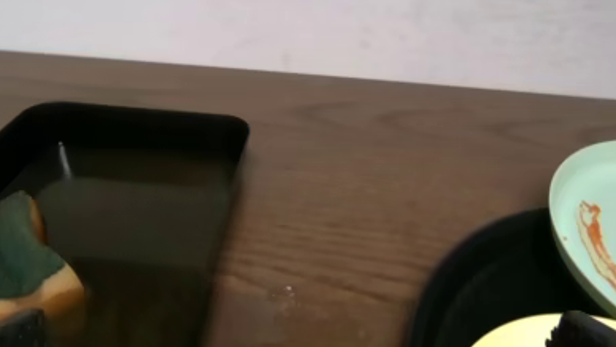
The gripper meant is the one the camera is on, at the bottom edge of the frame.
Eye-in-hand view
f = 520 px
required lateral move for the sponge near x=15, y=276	Left.
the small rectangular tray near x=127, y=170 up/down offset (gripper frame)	Down by 125 mm.
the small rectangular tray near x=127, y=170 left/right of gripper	Left.
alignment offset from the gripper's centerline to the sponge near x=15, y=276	Left by 164 mm; down by 118 mm.
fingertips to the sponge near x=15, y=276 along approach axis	161 mm.
